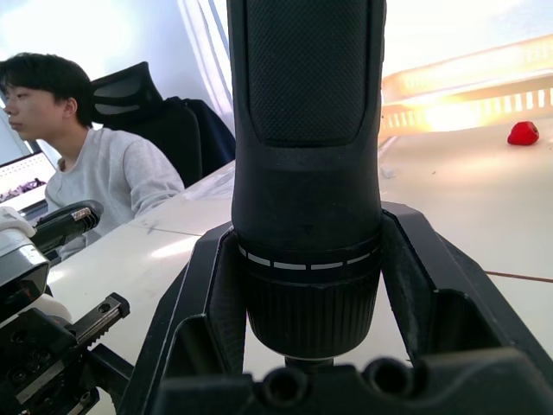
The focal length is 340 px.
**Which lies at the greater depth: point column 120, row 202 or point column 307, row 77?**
Point column 120, row 202 is more distant.

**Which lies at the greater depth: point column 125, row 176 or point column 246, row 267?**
Point column 125, row 176 is more distant.

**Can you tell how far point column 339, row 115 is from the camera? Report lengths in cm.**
It's about 6.7 cm away.

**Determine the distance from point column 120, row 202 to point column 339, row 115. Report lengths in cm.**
About 91.9 cm, straight-line.

